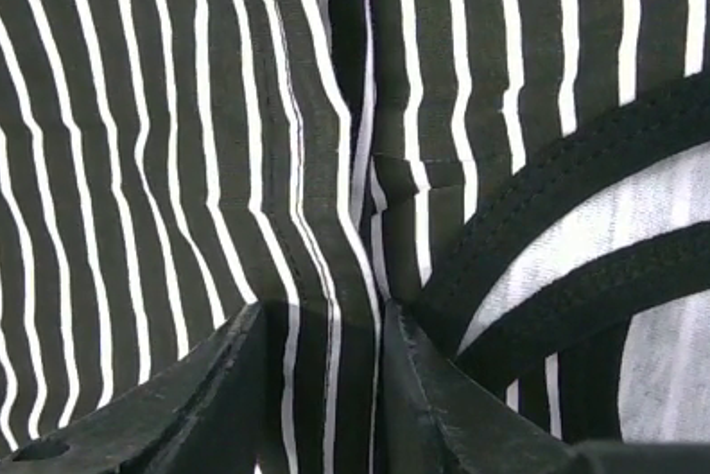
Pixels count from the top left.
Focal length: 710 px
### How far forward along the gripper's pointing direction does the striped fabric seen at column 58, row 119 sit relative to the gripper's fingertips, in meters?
0.04 meters.

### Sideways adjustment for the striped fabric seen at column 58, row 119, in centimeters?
Maybe 6 centimeters to the left.

